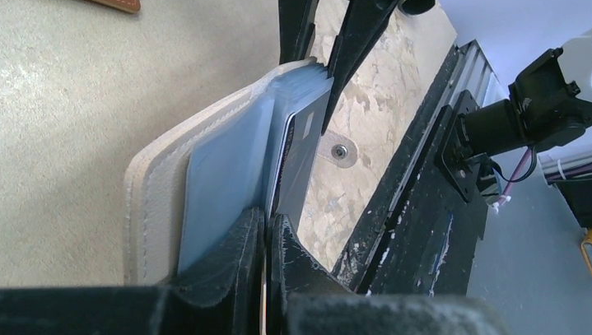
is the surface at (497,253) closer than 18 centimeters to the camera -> No.
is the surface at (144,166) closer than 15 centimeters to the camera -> Yes.
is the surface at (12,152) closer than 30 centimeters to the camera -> Yes.
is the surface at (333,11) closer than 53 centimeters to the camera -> Yes.
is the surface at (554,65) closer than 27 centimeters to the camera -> No.
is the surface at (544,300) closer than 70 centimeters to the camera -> Yes.
